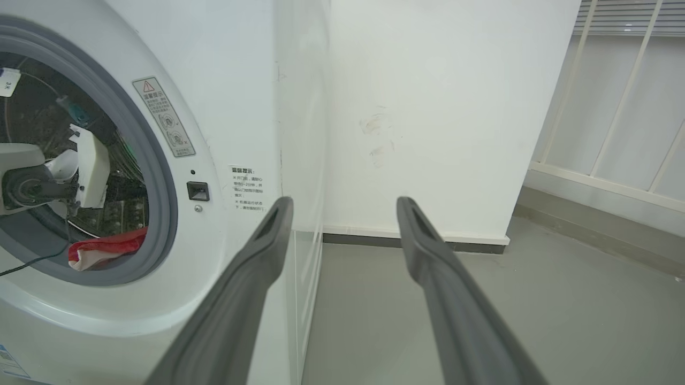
Checking the railing @ [620, 107] against the white wall @ [428, 107], the farther from the camera turns out to be the railing.
The camera's distance to the spot at [534, 320] comes out to 747 mm.
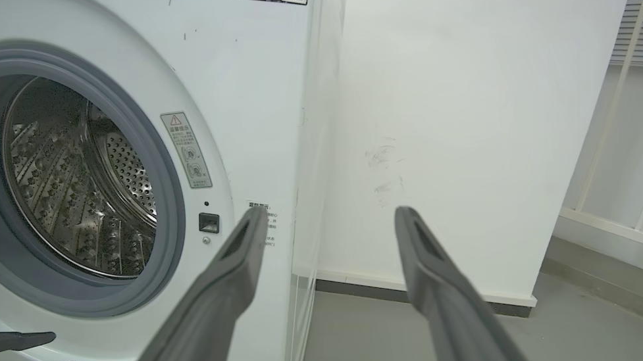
Checking the machine @ [236, 62] against the white wall @ [466, 129], the farther from the camera turns out to be the white wall.
The camera's distance to the spot at [138, 141] comes out to 342 mm.
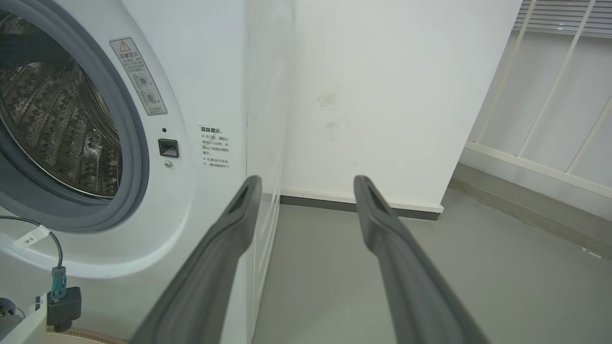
Checking the spot at [333, 265] against the grey gasket @ [136, 163], the farther from the camera turns out to be the spot at [333, 265].
The camera's distance to the white wall @ [372, 95] comes out to 841 mm.
